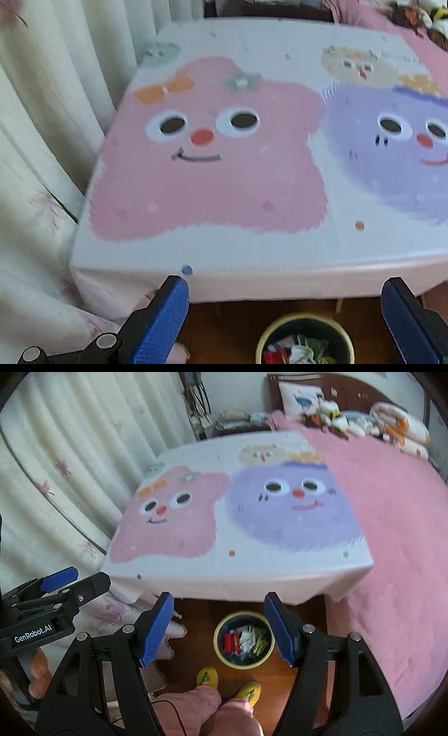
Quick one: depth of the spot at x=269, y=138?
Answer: Somewhere near 44.2 centimetres.
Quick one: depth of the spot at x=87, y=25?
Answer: Somewhere near 45.3 centimetres.
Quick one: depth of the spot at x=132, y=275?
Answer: Somewhere near 35.0 centimetres.
